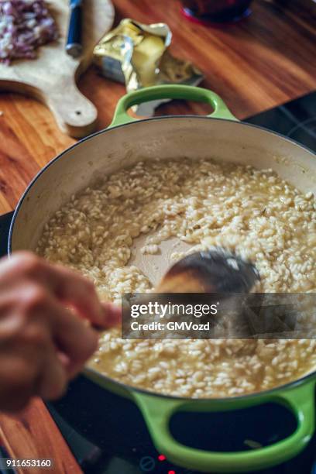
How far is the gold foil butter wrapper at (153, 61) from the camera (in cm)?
78.0
